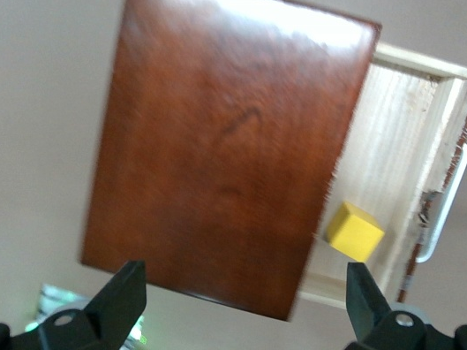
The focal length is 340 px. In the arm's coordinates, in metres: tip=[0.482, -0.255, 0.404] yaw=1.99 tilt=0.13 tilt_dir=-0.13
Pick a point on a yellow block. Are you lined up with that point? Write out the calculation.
Yellow block: pixel (354, 232)
Going straight down, the gripper lands at: (270, 162)
Offset right in the picture ~ 0.096 m
Offset up in the picture ~ -0.096 m
Picture right, in the arm's axes = (cos(yaw), sin(yaw)) = (cos(1.99), sin(1.99)) = (-0.407, 0.913)
Picture up, in the arm's axes = (-sin(yaw), cos(yaw)) = (-0.913, -0.407)
Move = offset right * picture right + offset up * picture up = 0.096 * (-0.407, 0.913) + (-0.096) * (-0.913, -0.407) = (0.049, 0.127) m
Target = tip + move = (0.482, -0.255) + (0.049, 0.127) = (0.531, -0.128) m
Length of the move = sqrt(0.049**2 + 0.127**2) = 0.136 m
Lined up (within 0.02 m)? 0.136 >= 0.02, so no
